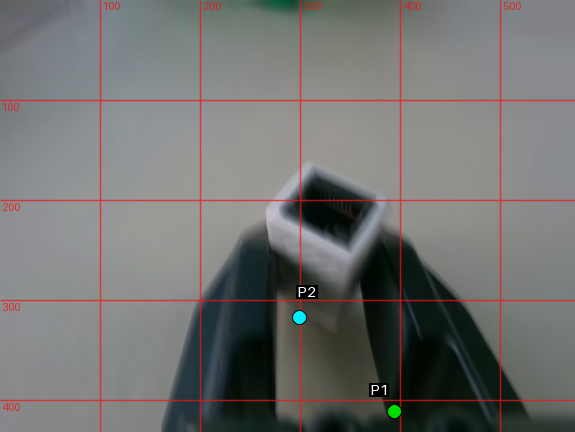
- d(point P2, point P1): 3.5 cm
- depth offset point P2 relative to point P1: 2.9 cm
